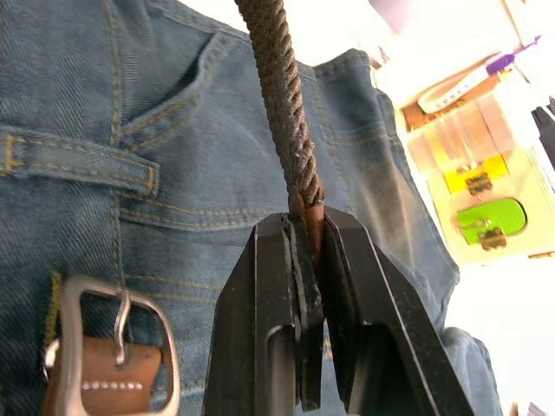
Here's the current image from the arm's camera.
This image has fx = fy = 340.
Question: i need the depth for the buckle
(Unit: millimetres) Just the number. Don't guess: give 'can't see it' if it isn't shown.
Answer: 100

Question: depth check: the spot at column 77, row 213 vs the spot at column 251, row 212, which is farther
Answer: spot at column 251, row 212

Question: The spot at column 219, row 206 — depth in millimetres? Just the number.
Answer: 169

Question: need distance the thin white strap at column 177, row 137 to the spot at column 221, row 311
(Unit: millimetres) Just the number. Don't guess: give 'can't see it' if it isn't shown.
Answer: can't see it

